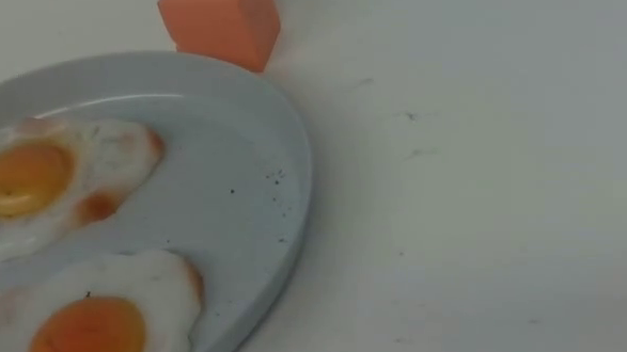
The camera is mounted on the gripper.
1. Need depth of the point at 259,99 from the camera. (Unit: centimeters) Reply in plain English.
From the lens, the point at 259,99 is about 37.7 cm away.
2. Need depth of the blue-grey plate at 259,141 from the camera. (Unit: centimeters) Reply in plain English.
From the lens, the blue-grey plate at 259,141 is about 37.3 cm away.
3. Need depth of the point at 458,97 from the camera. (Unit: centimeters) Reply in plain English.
From the lens, the point at 458,97 is about 37.1 cm away.
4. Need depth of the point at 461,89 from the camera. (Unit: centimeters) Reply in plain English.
From the lens, the point at 461,89 is about 37.5 cm away.
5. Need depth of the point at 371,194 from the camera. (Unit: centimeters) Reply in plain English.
From the lens, the point at 371,194 is about 34.3 cm away.
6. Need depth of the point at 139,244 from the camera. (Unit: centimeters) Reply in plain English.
From the lens, the point at 139,244 is about 34.9 cm away.
